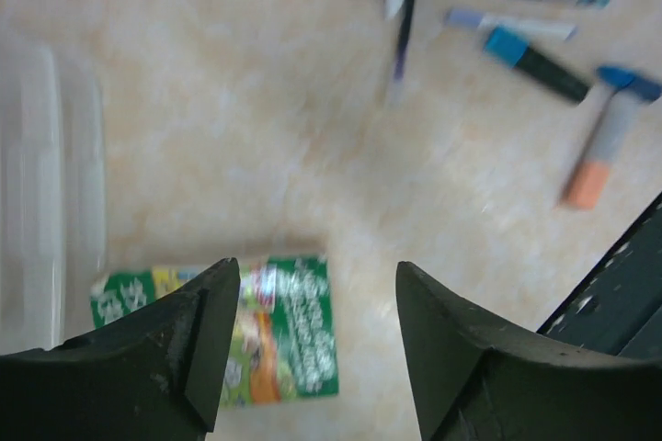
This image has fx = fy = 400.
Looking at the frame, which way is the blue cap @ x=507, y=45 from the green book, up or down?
up
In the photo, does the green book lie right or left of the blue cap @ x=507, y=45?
left
